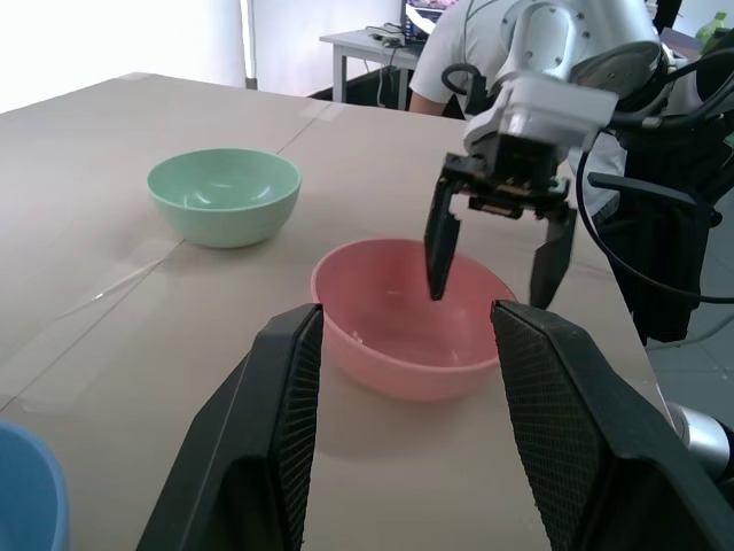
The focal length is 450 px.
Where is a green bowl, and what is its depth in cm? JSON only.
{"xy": [225, 198], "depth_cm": 47.0}
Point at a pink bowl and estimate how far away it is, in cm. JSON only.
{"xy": [411, 347], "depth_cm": 31.6}
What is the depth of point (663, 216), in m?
0.871
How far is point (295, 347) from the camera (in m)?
0.076
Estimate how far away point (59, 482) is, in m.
0.165
